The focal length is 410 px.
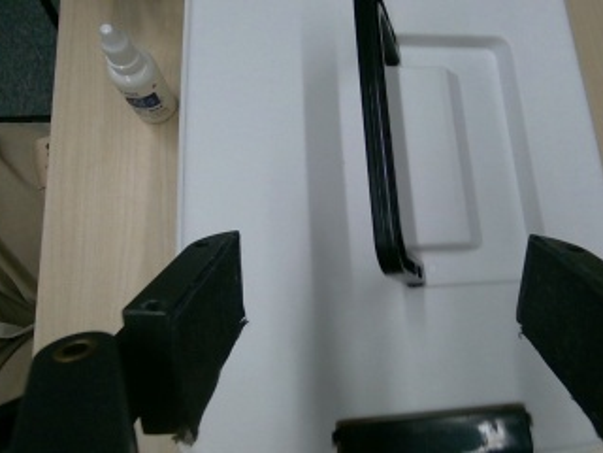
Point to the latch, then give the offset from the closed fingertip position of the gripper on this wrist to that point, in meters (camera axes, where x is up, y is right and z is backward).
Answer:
(430, 431), offset (-0.063, 0.025, -0.027)

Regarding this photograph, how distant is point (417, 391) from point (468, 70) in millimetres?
139

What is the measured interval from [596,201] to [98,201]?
0.307 metres

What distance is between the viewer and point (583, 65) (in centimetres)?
33.7

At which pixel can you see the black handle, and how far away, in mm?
[381, 142], 126 mm

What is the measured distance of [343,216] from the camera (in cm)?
15.6

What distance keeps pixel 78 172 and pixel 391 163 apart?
0.882 ft

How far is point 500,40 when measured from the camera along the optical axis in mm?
180

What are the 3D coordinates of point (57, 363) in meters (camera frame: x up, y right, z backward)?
(-0.020, -0.036, -0.064)

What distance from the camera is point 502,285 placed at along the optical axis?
150 mm

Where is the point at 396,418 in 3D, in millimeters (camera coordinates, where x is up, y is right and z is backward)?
(-67, 33, -140)

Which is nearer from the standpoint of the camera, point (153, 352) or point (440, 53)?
point (153, 352)

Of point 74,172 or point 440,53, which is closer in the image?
point 440,53

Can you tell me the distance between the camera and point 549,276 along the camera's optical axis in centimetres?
8.3

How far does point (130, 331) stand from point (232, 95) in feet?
0.404

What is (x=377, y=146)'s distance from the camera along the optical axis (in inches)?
4.94

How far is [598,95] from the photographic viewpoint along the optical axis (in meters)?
0.331

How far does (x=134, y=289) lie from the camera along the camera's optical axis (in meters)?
0.295

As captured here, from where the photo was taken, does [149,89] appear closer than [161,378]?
No
